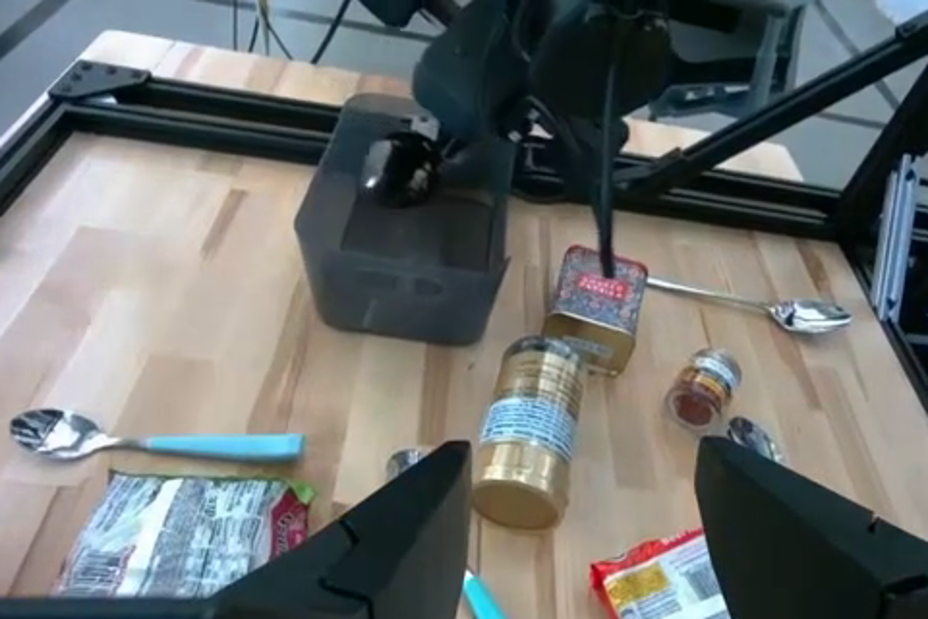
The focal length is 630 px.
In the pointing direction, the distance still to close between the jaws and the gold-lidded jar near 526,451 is 209 mm.
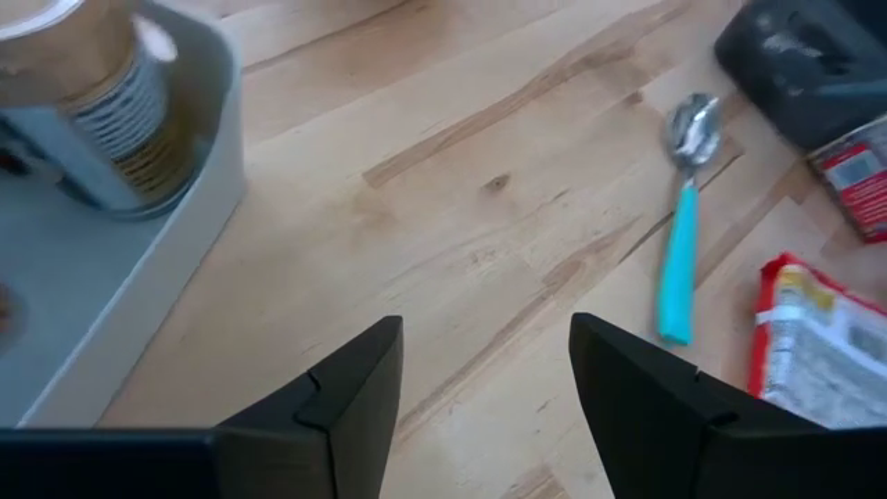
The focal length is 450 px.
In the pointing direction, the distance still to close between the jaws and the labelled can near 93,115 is 54 mm.
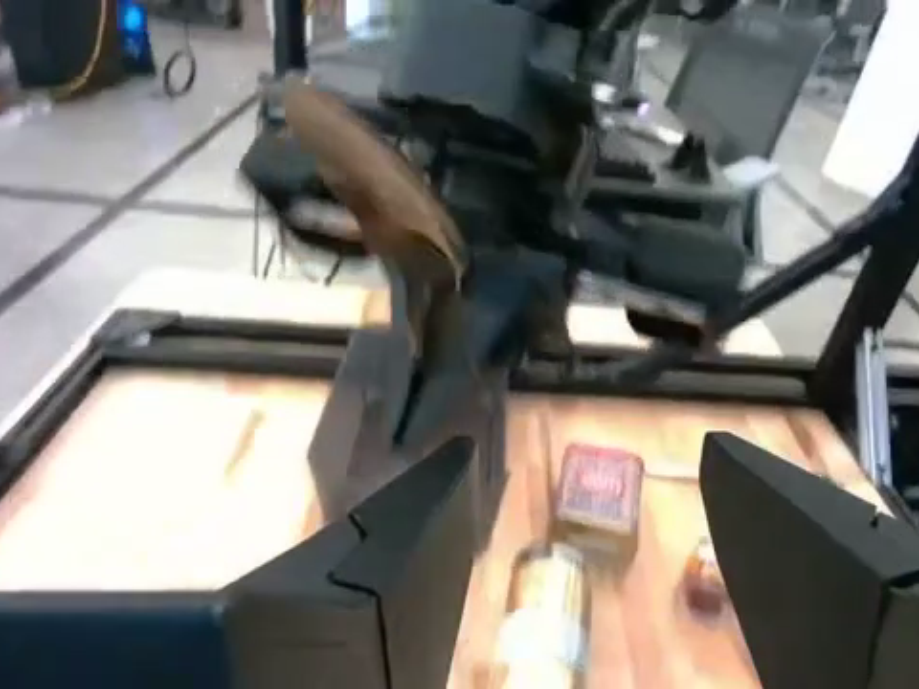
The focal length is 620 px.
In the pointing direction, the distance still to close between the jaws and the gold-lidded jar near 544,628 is 187 mm.
